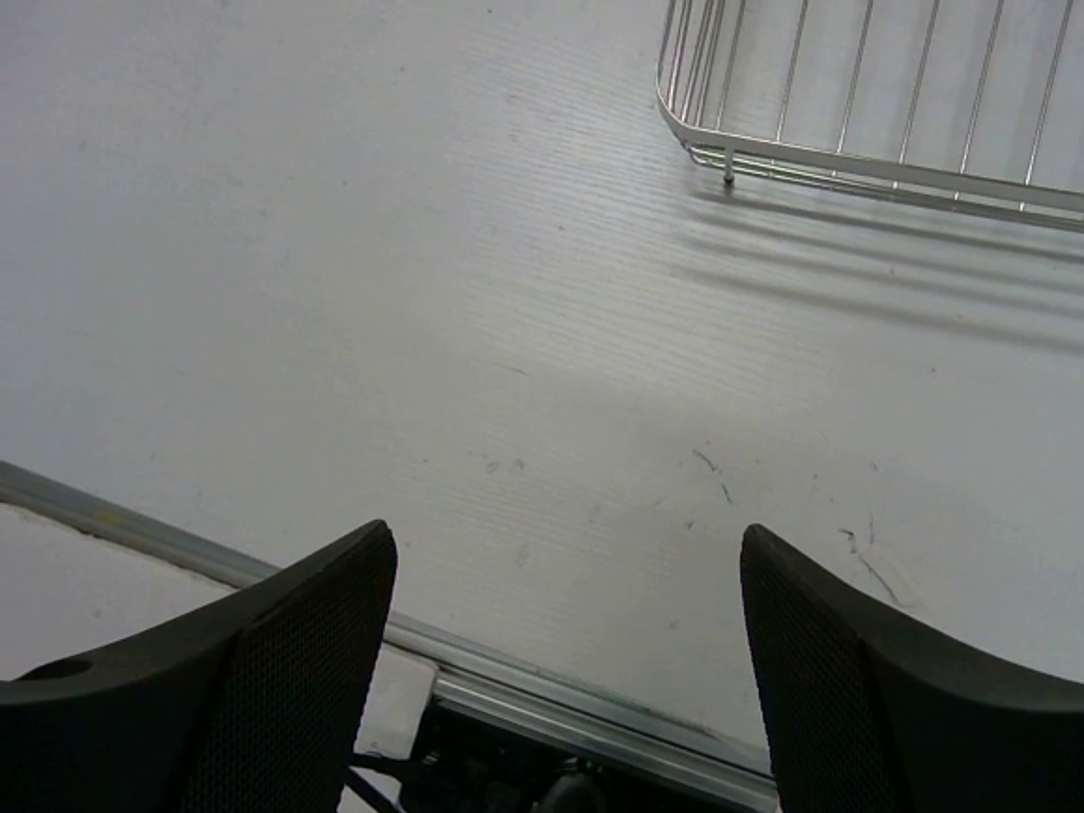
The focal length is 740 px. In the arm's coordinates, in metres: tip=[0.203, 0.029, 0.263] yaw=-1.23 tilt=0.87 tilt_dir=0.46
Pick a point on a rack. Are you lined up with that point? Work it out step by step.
Rack: pixel (1012, 111)
Going straight down, the gripper lands at: (653, 477)
Error right in the image: about 0.180 m
Error up in the image: about 0.188 m
Image right, in the arm's axes = (cos(yaw), sin(yaw)) = (cos(-1.23), sin(-1.23)) = (0.334, -0.942)
Image up, in the arm's axes = (-sin(yaw), cos(yaw)) = (0.942, 0.334)
Move = error right * image right + error up * image up = 0.180 * (0.334, -0.942) + 0.188 * (0.942, 0.334) = (0.237, -0.107) m
Goal = tip + move = (0.203, 0.029) + (0.237, -0.107) = (0.440, -0.078) m
Distance to move = sqrt(0.237^2 + (-0.107)^2) = 0.260 m
Lined up (within 0.02 m)? 0.260 >= 0.02, so no
